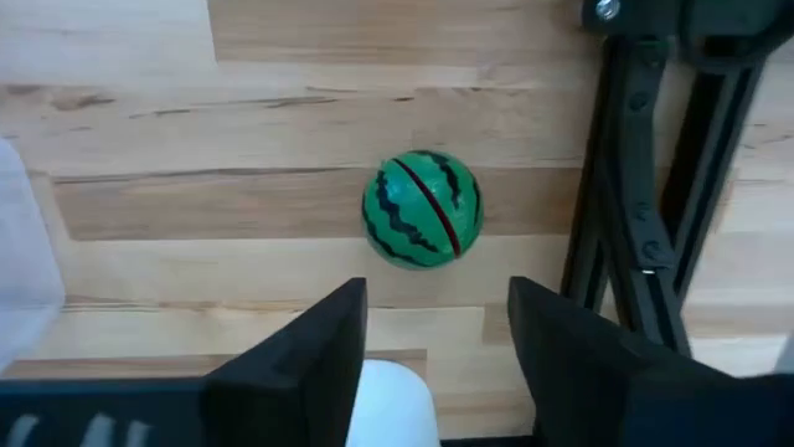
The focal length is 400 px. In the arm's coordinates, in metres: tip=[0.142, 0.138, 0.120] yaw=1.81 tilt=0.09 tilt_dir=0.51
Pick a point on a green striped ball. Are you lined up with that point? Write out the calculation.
Green striped ball: at (422, 207)
Going straight down, the gripper lands at: (424, 192)
Gap right in the image ≈ 0.000 m
Gap up in the image ≈ -0.006 m
Image right, in the arm's axes = (cos(yaw), sin(yaw)) = (cos(1.81), sin(1.81)) = (-0.237, 0.972)
Image up, in the arm's axes = (-sin(yaw), cos(yaw)) = (-0.972, -0.237)
Move = gap right × image right + gap up × image up = 0.000 × (-0.237, 0.972) + (-0.006) × (-0.972, -0.237) = (0.006, 0.001) m
Goal = tip + move = (0.142, 0.138) + (0.006, 0.001) = (0.148, 0.139) m
Distance to move = √(0.006² + 0.001²) = 0.006 m
Lined up (within 0.02 m)? 0.006 < 0.02, so yes
